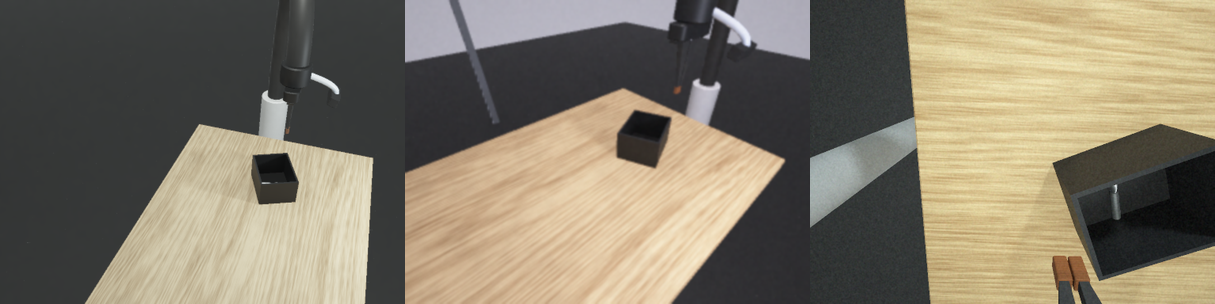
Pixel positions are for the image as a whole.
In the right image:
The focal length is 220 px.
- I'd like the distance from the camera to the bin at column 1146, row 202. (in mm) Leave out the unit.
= 240
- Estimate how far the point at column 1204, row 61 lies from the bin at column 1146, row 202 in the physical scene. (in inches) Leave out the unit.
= 5.9
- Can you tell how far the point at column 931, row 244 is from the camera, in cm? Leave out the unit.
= 25.4
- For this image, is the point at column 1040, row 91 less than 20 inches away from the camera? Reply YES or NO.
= YES.
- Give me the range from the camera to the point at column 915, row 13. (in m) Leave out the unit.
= 0.180
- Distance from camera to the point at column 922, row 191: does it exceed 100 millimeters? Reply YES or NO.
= YES.
